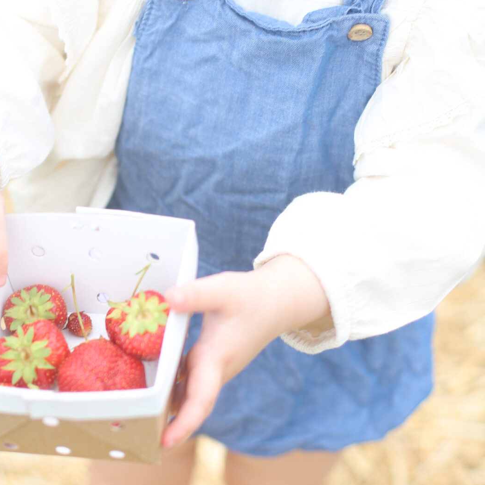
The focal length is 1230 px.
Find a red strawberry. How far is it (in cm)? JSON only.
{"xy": [100, 368], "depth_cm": 58.0}
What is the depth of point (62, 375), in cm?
58.9
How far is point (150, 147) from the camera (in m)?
0.66
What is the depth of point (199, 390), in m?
0.55
